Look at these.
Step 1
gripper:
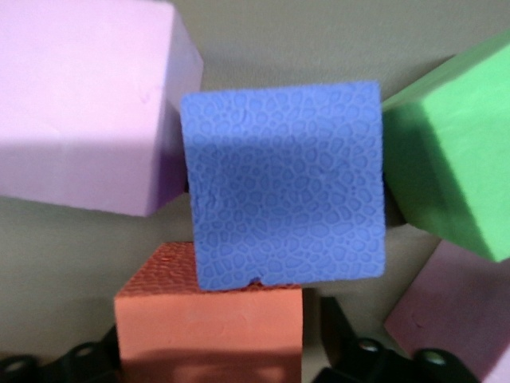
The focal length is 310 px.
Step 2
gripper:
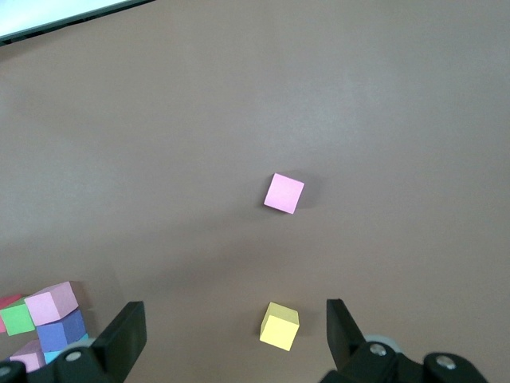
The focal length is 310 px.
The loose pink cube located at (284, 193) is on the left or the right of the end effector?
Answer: Right.
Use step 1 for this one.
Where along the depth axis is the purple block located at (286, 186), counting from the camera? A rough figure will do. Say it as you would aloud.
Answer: Four inches.
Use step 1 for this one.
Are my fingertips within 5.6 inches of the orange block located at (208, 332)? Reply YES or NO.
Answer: YES.
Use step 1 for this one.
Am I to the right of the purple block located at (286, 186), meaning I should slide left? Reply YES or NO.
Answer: NO.
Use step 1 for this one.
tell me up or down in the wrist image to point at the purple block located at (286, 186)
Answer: Up.
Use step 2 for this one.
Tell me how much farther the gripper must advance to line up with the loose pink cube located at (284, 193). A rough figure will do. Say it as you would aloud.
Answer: Seventeen inches.
